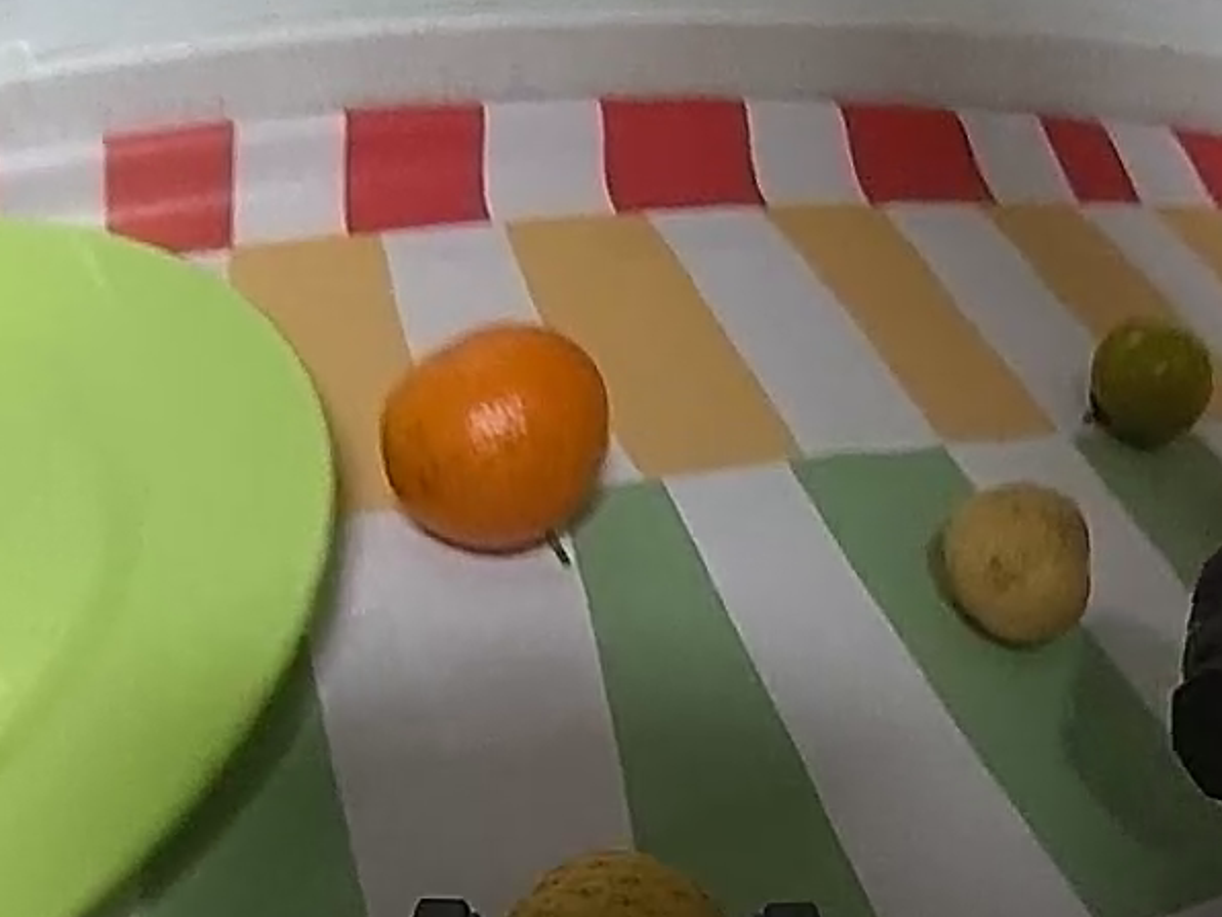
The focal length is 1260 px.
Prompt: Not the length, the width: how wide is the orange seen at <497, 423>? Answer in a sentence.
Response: For the orange seen at <497, 423>, the width is 1.5 in.

